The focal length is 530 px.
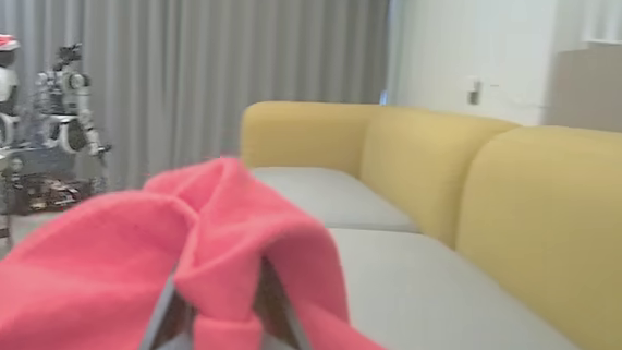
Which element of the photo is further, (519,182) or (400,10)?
(400,10)

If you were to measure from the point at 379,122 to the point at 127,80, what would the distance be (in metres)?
1.824

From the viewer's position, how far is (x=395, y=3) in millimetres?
3527

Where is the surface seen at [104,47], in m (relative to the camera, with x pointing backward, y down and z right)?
(-3.440, -0.852, -1.364)

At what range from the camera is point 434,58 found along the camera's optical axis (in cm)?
282.9

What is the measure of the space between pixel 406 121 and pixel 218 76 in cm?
175.0

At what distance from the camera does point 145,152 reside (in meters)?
3.566

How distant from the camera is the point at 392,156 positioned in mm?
2228

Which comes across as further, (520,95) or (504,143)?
(520,95)

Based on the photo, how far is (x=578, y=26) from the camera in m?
1.792

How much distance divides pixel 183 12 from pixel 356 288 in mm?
2892

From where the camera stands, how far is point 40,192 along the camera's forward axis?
9.380 feet

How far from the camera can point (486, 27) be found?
7.436 feet

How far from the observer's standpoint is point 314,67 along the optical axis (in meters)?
3.647

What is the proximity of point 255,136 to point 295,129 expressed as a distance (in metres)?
0.217

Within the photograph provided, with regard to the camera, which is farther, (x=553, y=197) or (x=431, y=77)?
(x=431, y=77)

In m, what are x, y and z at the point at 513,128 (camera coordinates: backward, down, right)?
(-1.566, -0.123, 0.540)

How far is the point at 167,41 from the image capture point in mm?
3494

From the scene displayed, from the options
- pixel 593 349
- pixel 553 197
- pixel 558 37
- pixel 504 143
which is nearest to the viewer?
pixel 593 349

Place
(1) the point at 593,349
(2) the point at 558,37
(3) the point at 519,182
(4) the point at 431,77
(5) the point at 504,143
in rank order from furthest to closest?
(4) the point at 431,77, (2) the point at 558,37, (5) the point at 504,143, (3) the point at 519,182, (1) the point at 593,349

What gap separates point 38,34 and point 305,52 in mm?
1770

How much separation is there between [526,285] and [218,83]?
2737 mm

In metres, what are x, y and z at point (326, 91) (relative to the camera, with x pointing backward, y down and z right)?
(-3.674, -0.552, 0.089)
